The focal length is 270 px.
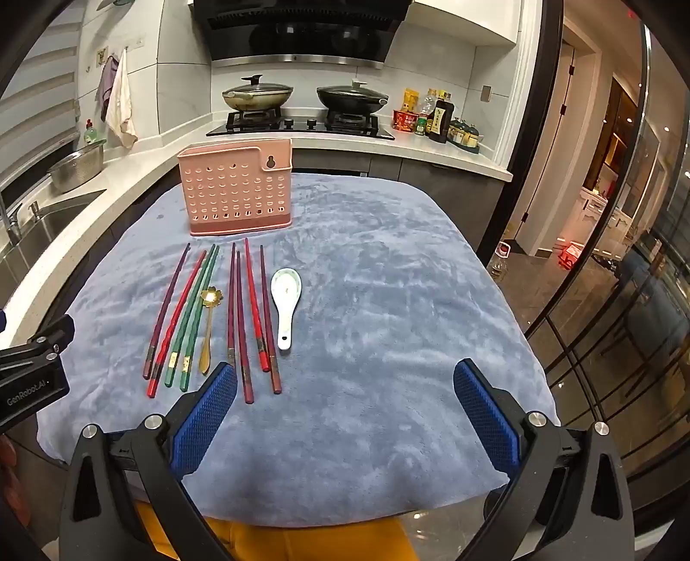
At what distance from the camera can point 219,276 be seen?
343 millimetres

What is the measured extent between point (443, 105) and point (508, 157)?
1.290ft

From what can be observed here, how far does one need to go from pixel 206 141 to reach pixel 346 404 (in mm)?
980

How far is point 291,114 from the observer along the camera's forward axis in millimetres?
1200

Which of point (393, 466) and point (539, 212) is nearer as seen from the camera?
point (393, 466)

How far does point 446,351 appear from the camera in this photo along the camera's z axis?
0.944 feet

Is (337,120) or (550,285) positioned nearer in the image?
(337,120)

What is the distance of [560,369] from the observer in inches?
46.29

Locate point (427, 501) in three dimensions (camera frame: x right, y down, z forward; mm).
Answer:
(70, 182, 169)

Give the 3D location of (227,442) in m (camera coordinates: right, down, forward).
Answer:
(-0.105, 0.135, 0.191)

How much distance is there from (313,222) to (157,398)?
1.210 ft

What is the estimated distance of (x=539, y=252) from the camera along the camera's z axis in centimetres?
210.7

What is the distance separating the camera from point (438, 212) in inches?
22.37

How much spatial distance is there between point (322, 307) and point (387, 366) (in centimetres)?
10.6

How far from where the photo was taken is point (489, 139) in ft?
3.456

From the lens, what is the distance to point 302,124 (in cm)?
96.0
